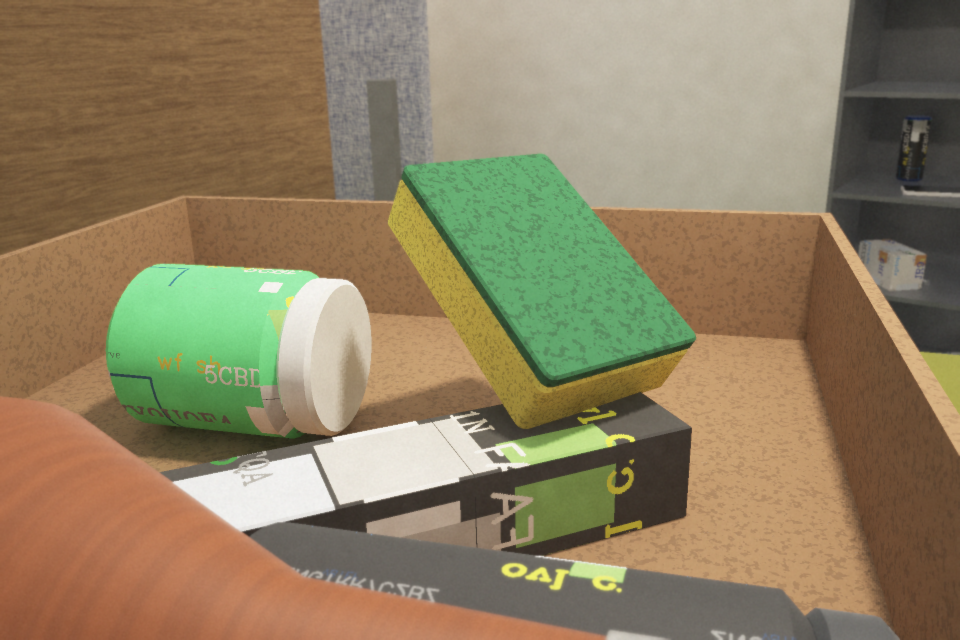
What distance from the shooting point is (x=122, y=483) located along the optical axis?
12.5 cm

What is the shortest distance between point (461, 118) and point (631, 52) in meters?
1.027

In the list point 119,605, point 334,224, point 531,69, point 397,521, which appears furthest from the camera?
point 531,69

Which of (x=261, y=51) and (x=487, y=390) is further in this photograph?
(x=261, y=51)

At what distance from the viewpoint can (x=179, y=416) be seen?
353 millimetres

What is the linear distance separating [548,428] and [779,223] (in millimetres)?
230

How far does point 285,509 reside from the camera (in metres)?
0.245

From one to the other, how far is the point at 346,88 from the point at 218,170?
3.814ft

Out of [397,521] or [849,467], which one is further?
[849,467]

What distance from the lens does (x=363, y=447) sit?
28.0cm

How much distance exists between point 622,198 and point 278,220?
3.579 m

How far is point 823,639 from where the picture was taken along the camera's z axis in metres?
0.149

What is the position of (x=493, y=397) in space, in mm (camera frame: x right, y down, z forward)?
(7, 38, 404)

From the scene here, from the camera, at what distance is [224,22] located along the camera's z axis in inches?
159.21

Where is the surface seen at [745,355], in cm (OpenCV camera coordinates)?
(14.4, 1.9, 44.7)

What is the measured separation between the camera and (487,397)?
0.404 metres

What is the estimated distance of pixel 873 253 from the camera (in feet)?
5.734
